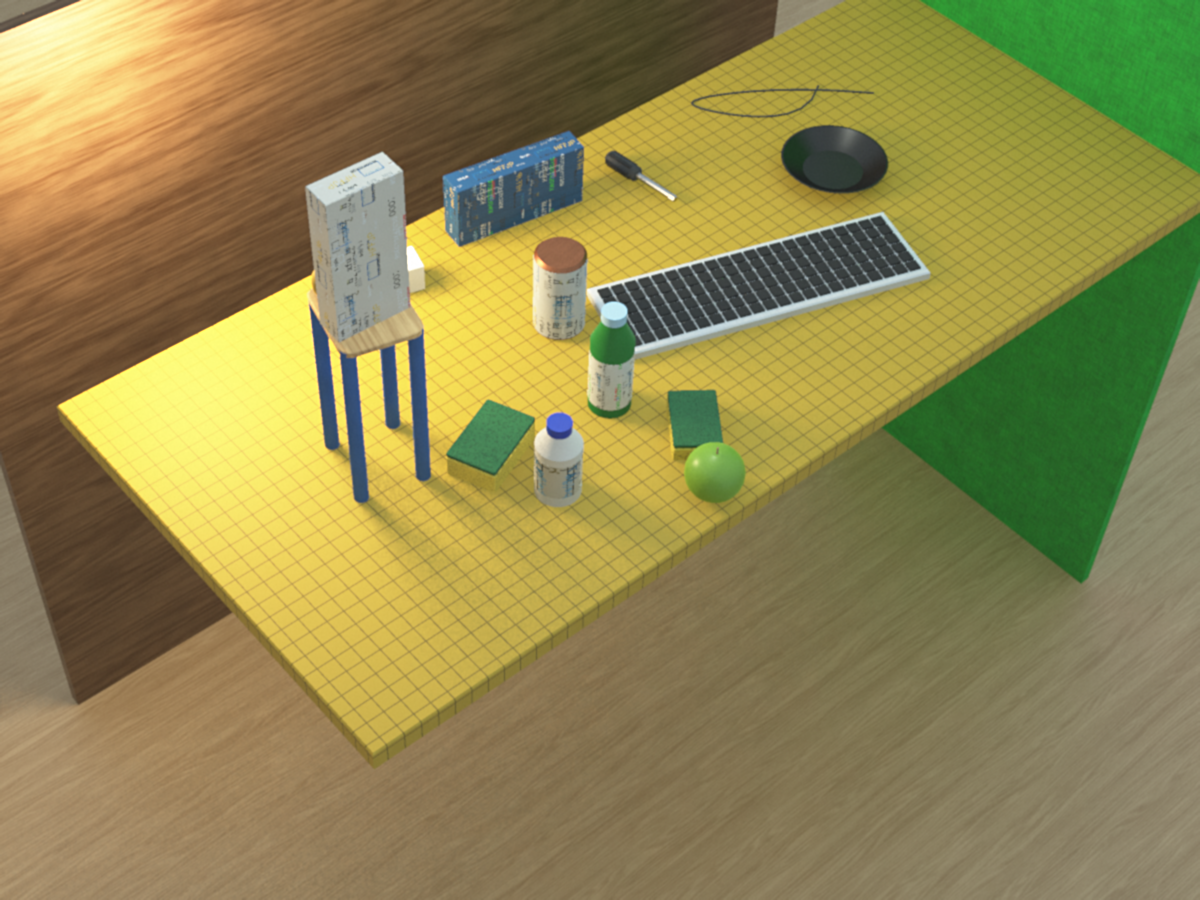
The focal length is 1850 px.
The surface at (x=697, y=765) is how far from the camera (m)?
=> ~2.97 m
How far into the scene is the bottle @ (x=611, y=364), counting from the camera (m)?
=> ~2.18 m
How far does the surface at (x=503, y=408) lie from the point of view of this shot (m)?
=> ~2.21 m
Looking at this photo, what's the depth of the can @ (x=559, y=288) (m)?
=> ~2.27 m
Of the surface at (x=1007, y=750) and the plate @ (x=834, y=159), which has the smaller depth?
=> The plate @ (x=834, y=159)
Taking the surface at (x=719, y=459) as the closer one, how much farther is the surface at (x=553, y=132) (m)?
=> ~0.83 m
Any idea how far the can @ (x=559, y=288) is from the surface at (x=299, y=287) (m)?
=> ~0.36 m
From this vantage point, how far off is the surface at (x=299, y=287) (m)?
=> ~2.39 m
